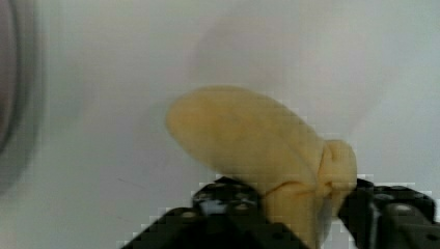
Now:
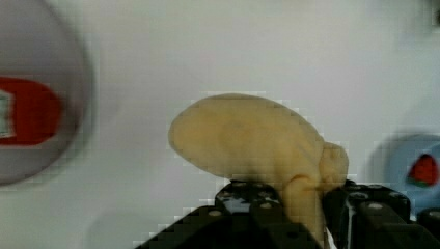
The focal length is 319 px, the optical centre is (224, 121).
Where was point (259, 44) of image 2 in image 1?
out of view
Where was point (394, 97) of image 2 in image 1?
out of view
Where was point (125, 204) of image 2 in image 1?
out of view
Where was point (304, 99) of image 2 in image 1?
[325, 71]
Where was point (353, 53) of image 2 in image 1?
out of view
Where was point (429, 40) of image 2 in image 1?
out of view
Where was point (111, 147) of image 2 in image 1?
out of view
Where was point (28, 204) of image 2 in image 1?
out of view
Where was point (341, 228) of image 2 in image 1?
on the gripper
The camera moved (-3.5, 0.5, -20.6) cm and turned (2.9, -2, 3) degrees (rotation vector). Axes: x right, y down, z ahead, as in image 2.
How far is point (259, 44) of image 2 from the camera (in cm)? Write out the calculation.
Same point in image 1: out of view, so can't triangulate
Depth ≈ 38.5 cm
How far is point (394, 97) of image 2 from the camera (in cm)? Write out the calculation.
Same point in image 1: out of view, so can't triangulate
Depth ≈ 37.3 cm
